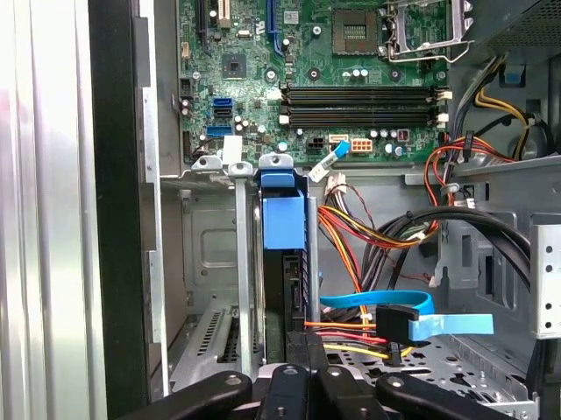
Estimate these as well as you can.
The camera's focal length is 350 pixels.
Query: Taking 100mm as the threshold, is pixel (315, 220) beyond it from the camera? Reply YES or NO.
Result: YES
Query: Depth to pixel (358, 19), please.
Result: 316mm
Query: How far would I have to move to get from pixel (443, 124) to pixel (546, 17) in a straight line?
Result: 103mm
